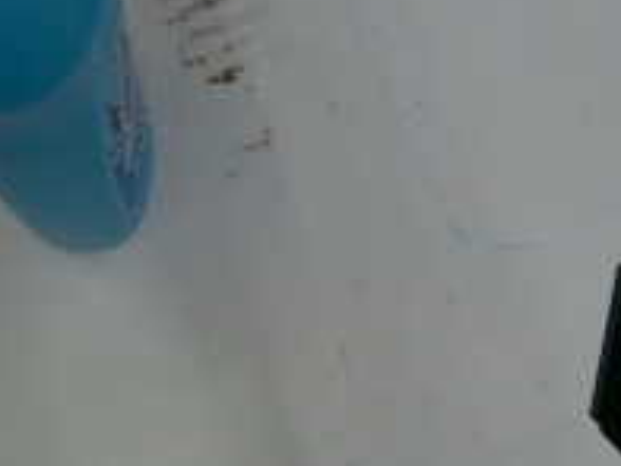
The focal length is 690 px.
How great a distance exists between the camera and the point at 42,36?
0.120 meters

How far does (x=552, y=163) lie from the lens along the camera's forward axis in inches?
12.47

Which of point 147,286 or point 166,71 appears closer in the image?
point 147,286

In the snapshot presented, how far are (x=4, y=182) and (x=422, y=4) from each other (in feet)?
0.709

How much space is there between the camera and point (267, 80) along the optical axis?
0.986 feet

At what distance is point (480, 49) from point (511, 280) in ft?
0.340

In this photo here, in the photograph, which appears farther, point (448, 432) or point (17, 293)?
point (448, 432)

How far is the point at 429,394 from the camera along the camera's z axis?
0.286 metres

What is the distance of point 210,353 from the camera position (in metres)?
0.273

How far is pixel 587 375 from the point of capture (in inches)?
11.81

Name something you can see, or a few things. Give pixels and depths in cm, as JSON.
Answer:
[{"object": "bottle", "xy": [14, 64], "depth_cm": 12.0}]

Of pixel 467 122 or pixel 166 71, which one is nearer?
pixel 166 71

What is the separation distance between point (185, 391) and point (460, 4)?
20.9 cm

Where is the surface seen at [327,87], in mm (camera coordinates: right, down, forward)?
(6, -63, 305)

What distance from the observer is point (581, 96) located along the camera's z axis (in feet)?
1.070

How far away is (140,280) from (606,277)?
0.195 m

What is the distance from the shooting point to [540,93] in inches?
12.70

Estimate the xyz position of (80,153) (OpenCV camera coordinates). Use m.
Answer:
(-0.058, -0.020, 0.167)
